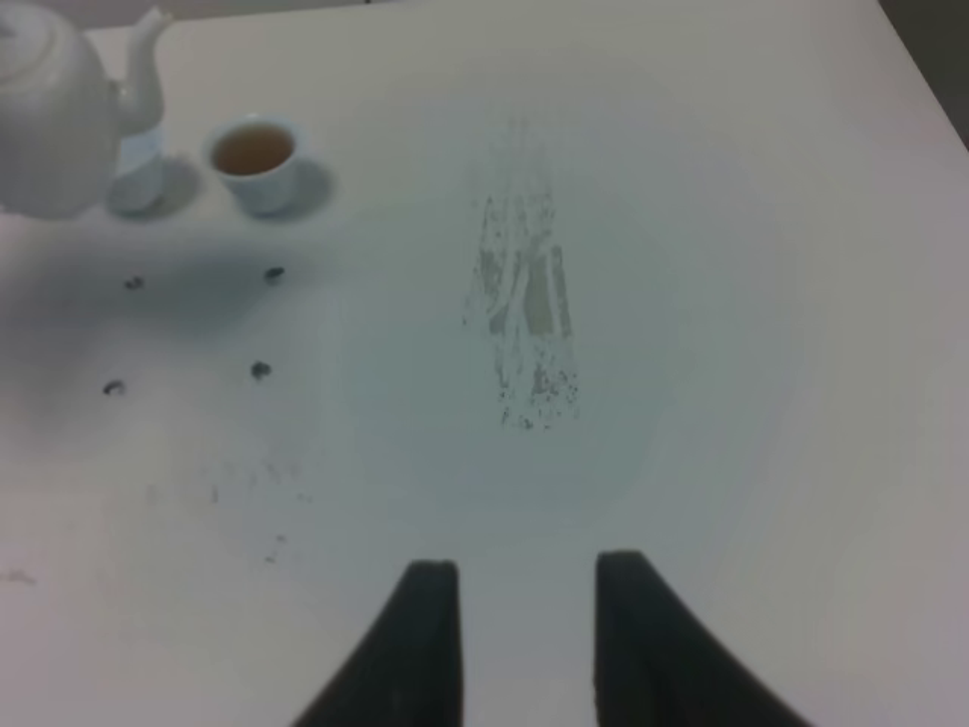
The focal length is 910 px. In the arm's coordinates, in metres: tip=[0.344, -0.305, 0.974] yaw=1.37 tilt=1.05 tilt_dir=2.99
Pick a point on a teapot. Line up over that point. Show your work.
Teapot: pixel (53, 114)
Spot straight below the gripper: below the image
Gap right in the image ≈ -0.186 m
Gap up in the image ≈ 0.264 m
Image right, in the arm's axes = (cos(yaw), sin(yaw)) = (cos(1.37), sin(1.37)) = (0.199, 0.980)
Image up, in the arm's axes = (-sin(yaw), cos(yaw)) = (-0.980, 0.199)
Move = gap right · image right + gap up · image up = -0.186 · (0.199, 0.980) + 0.264 · (-0.980, 0.199) = (-0.296, -0.130) m
Target = tip + move = (0.344, -0.305) + (-0.296, -0.130) = (0.048, -0.435) m
Length of the move = √((-0.296)² + (-0.130)²) = 0.323 m
Lined up to begin with (within 0.02 m)? 0.323 ≥ 0.02, so no
